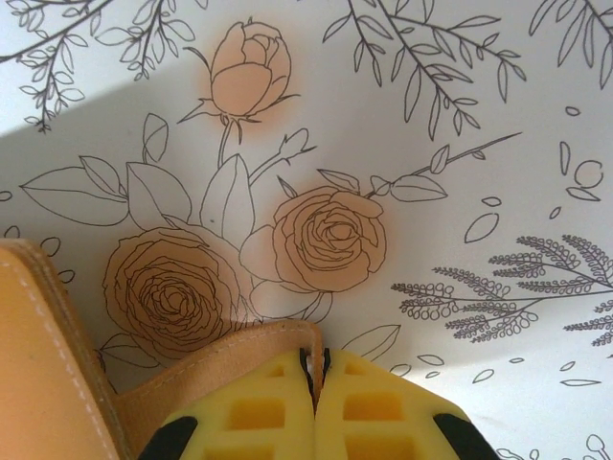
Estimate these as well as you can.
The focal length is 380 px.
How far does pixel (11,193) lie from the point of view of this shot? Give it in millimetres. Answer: Around 88 mm
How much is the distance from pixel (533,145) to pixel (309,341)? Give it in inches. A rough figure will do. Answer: Around 3 in
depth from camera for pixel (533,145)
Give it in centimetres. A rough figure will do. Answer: Around 8 cm
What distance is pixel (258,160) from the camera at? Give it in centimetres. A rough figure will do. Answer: Around 8 cm
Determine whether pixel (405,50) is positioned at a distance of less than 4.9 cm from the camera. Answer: No
